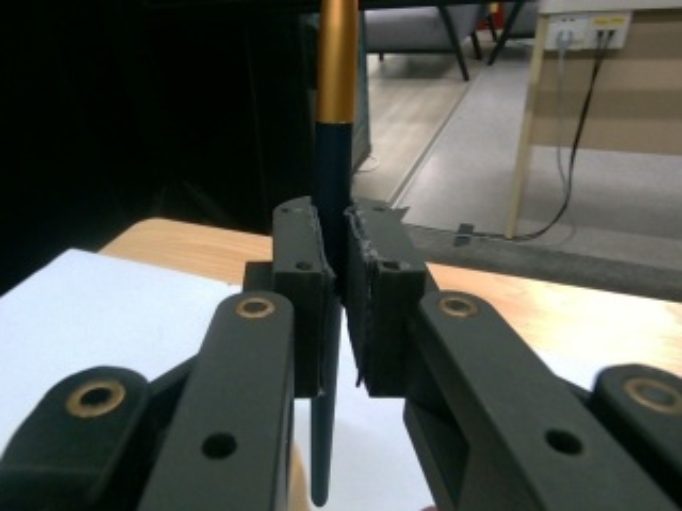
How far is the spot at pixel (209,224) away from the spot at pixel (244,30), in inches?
24.7
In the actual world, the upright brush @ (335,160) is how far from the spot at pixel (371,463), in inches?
8.0
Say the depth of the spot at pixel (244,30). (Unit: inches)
44.4
